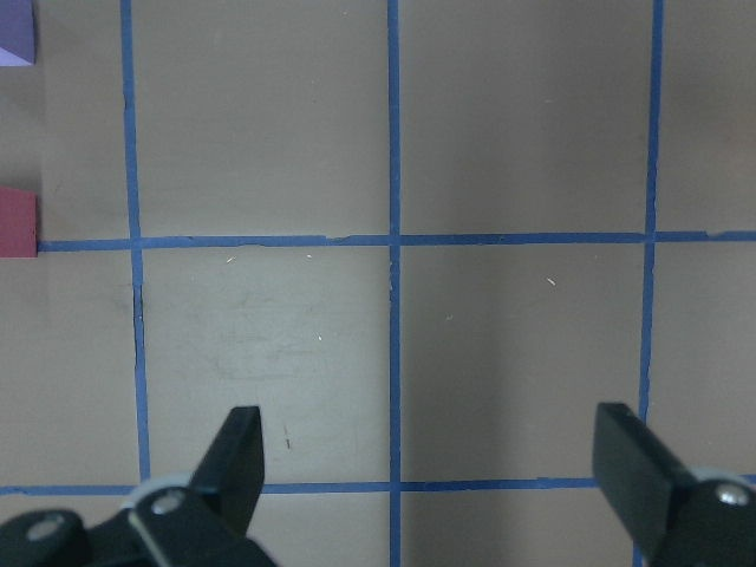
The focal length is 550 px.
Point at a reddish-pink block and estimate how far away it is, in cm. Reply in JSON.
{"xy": [17, 203], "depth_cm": 47.2}
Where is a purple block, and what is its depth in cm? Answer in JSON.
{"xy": [19, 56], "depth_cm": 47.0}
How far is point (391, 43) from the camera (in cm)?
49.3
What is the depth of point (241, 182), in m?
0.500
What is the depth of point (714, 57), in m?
0.499
